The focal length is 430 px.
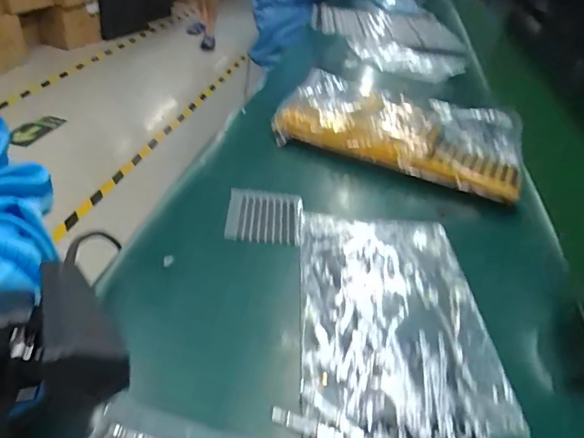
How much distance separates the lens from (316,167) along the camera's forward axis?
48.3 cm

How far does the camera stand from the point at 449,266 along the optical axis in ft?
1.14

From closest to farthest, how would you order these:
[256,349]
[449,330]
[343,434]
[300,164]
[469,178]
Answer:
[343,434] < [256,349] < [449,330] < [469,178] < [300,164]

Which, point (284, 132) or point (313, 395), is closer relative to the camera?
point (313, 395)

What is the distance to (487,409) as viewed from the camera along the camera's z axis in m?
0.26

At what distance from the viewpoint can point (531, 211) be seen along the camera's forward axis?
1.363ft

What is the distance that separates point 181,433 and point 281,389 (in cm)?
6.2

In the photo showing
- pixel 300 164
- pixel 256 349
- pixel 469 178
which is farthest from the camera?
pixel 300 164

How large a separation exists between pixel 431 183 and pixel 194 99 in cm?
237.1

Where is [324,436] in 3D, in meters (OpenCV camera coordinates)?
(0.018, 0.119, 0.235)

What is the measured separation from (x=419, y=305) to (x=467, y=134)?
1.020 ft

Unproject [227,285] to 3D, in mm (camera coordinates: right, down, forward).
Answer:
(-48, 50, 319)

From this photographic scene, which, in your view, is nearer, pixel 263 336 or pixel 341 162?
pixel 263 336

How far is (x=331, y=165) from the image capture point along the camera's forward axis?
47.8 cm

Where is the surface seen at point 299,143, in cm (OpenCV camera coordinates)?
(0.8, -8.7, 49.2)

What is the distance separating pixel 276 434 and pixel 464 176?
31.3 cm

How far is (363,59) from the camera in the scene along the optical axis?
0.84 meters

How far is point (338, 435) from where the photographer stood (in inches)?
9.29

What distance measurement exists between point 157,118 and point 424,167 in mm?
2121

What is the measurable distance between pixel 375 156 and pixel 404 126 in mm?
46

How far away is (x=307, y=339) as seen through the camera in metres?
0.28

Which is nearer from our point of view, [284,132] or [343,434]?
[343,434]

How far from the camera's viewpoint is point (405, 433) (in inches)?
9.61
